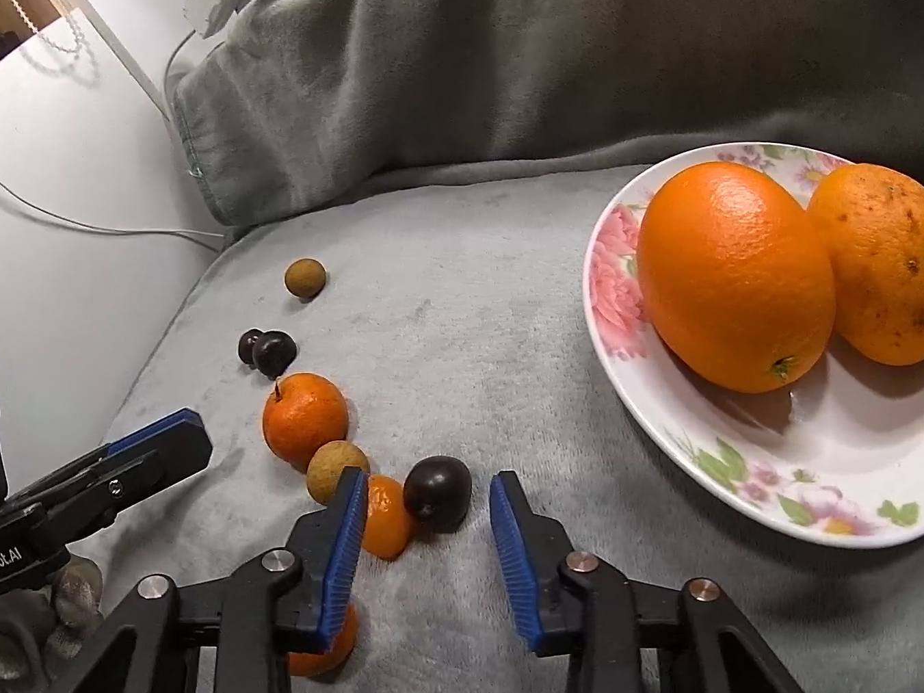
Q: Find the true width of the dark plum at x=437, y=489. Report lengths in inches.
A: 0.9
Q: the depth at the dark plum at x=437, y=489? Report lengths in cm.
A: 12.9
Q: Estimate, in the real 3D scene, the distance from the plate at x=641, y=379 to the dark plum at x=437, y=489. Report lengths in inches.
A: 2.8
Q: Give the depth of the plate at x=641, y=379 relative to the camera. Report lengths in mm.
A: 108
